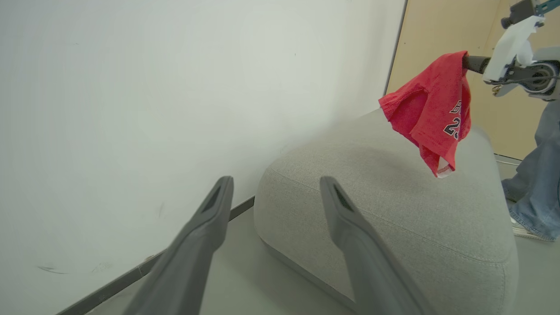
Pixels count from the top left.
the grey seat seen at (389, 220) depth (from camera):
0.41 m.
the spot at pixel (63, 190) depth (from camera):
0.45 m.
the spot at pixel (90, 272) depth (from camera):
0.53 m.
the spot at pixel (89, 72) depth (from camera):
0.43 m.
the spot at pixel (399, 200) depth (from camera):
0.44 m.
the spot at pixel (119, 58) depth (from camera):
0.47 m.
